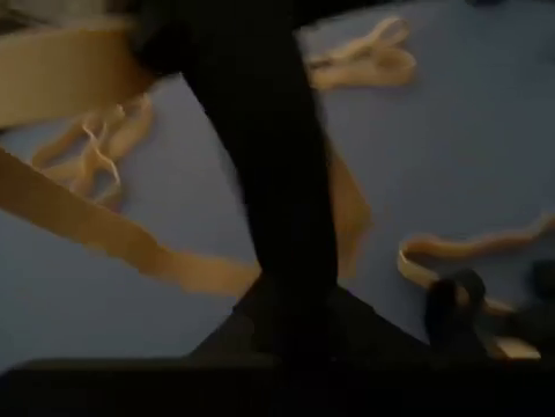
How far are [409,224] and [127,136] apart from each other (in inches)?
10.74

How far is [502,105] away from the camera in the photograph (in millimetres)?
340

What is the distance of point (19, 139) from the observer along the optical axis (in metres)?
0.398

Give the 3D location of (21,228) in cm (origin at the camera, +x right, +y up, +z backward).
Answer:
(-21.8, -1.7, -30.4)

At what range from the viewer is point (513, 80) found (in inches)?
14.26

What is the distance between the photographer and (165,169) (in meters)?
0.334

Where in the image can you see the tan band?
[58, 214]

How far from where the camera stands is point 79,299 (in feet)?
0.821

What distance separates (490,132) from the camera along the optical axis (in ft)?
1.044

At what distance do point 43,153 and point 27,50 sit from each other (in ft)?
1.173

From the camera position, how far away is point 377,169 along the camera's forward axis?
30.4 cm

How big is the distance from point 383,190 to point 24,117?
0.845 ft

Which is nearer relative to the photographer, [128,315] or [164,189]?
[128,315]

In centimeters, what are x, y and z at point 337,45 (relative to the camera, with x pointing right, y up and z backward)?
(7.0, 19.4, -45.1)

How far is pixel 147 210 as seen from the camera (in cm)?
30.2

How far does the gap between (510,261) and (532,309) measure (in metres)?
0.044

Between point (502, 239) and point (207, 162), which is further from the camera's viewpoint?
point (207, 162)

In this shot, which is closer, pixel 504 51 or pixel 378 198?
pixel 378 198
